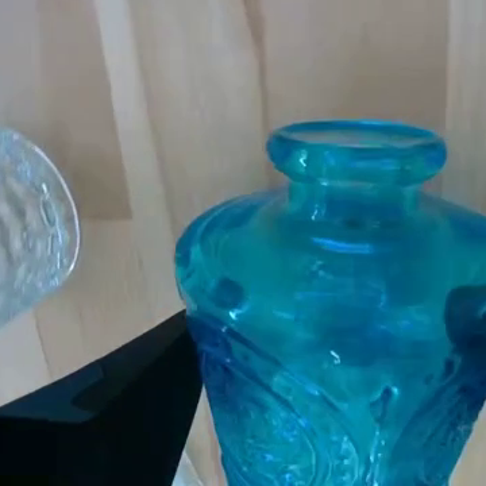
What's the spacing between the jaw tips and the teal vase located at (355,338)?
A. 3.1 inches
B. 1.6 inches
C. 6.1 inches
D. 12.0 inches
B. 1.6 inches
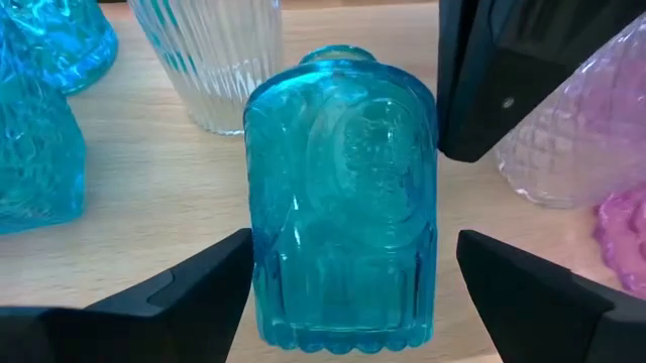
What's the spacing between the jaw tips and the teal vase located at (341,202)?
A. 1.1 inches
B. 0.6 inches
A. 1.1 inches
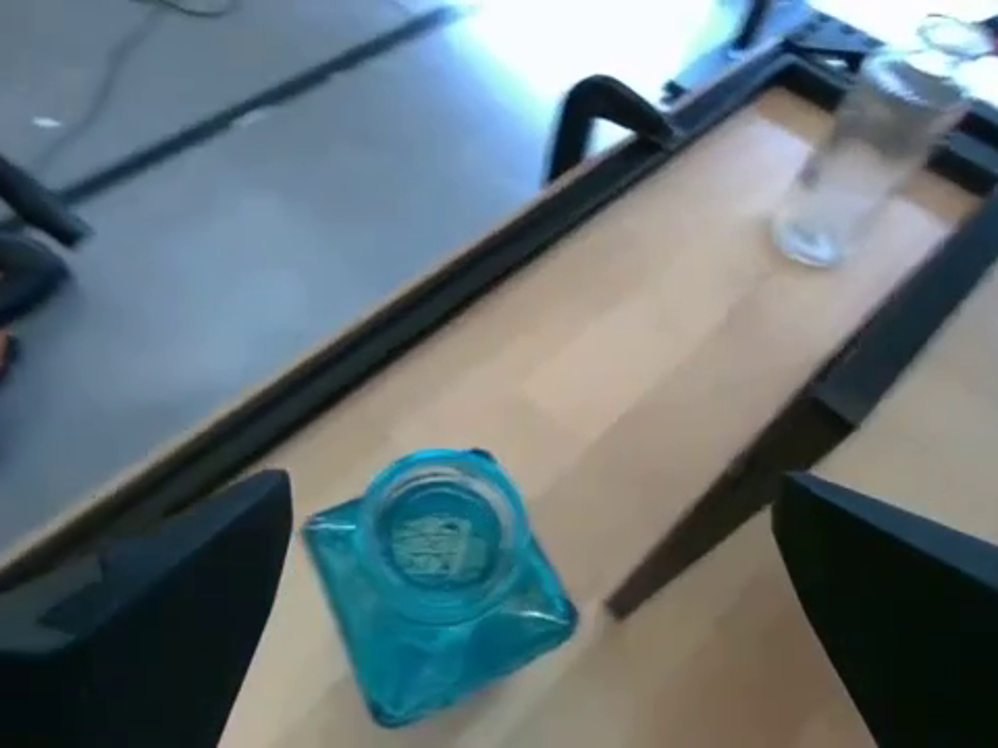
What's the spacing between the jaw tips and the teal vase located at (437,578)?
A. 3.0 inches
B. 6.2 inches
A. 3.0 inches
